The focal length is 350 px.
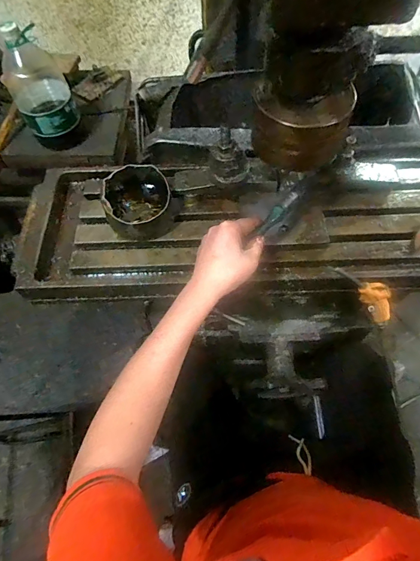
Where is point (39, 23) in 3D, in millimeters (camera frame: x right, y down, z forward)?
(-694, -1048, 1428)

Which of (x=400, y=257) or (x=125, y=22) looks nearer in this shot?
(x=400, y=257)

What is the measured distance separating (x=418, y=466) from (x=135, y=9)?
201.7 centimetres

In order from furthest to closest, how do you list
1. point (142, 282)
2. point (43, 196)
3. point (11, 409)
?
point (11, 409) > point (43, 196) > point (142, 282)

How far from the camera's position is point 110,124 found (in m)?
1.383

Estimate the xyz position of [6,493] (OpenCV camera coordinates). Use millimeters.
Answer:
(-668, 696, 1191)

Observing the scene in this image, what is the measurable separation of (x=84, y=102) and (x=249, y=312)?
117.8 centimetres

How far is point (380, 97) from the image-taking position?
0.771 metres

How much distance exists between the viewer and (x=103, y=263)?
0.547 m

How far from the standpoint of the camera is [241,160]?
528mm

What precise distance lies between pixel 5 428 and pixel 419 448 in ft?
4.759

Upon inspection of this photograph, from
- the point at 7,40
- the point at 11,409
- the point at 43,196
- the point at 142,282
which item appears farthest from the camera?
the point at 11,409

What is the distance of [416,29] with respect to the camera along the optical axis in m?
1.337

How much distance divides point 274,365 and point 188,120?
0.563 m

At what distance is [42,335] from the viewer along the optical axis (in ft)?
4.756

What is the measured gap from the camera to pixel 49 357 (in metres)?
1.422

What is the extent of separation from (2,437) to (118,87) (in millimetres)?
1375

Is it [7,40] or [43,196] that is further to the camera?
[7,40]

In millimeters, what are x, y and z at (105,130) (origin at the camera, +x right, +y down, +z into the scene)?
(-408, -587, 1375)

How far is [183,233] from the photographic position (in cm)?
57.0

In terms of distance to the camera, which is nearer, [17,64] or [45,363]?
[17,64]

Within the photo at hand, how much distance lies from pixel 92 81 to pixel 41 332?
3.326 feet

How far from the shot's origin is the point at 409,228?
21.63 inches
